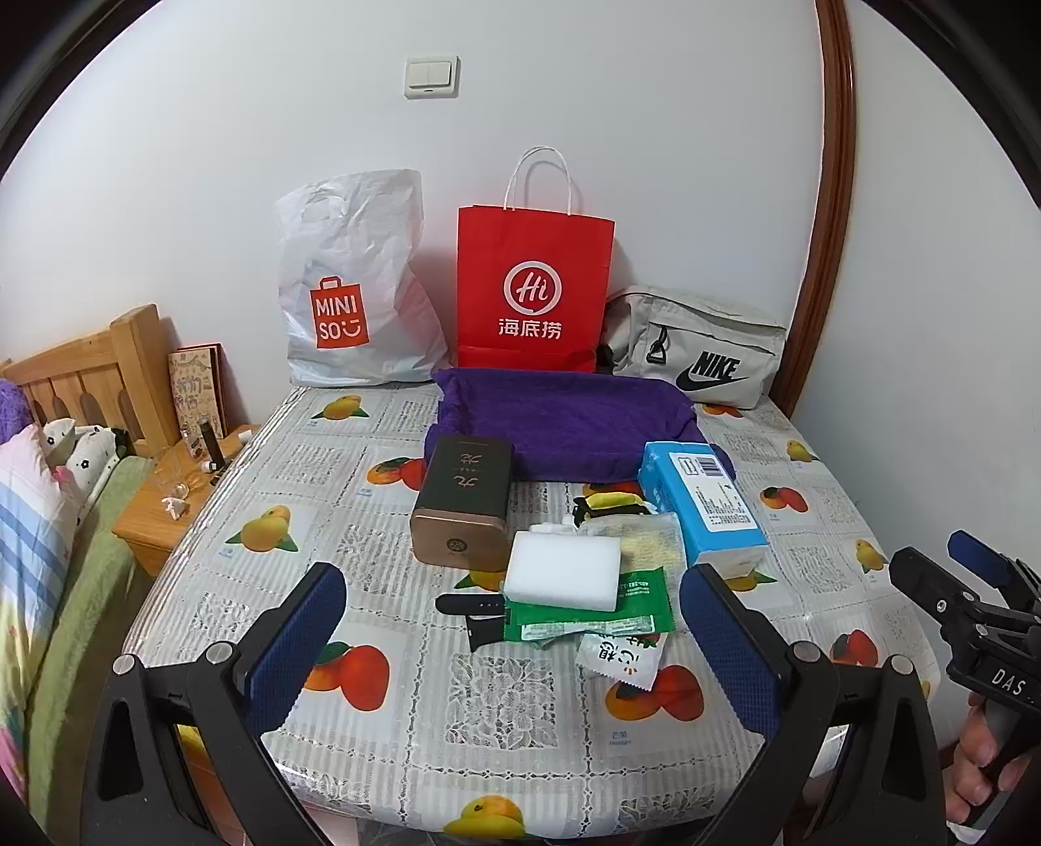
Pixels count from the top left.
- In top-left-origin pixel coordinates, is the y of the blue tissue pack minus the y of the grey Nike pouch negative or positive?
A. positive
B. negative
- A
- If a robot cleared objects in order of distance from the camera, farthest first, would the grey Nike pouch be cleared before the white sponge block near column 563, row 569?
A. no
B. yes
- B
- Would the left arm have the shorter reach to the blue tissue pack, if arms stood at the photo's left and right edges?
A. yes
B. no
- B
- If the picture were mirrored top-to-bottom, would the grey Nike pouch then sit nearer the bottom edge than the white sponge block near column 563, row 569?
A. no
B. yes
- B
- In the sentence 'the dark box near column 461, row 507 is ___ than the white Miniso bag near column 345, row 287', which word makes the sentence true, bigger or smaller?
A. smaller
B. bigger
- A
